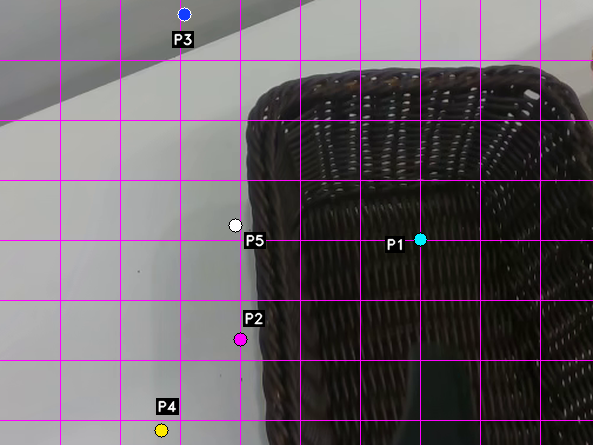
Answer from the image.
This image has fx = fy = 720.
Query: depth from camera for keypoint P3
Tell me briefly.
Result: Close to 0.660 meters.
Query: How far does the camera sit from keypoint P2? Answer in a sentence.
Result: The camera is 0.477 meters from keypoint P2.
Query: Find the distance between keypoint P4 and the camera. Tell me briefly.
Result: Looks like 0.451 meters.
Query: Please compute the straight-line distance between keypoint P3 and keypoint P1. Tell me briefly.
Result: Roughly 0.318 meters.
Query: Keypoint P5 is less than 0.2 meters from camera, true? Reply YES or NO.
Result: NO
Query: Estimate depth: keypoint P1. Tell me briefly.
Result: Estimated at 0.496 meters.
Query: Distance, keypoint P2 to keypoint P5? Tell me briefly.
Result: Looks like 0.087 meters.
